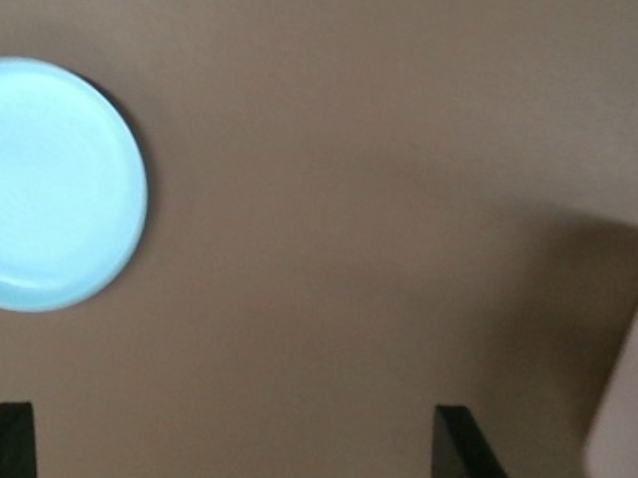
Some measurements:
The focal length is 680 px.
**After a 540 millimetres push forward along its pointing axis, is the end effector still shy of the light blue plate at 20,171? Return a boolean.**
False

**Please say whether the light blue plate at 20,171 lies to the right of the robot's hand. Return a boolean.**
False

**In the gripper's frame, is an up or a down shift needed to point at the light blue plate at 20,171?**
Up

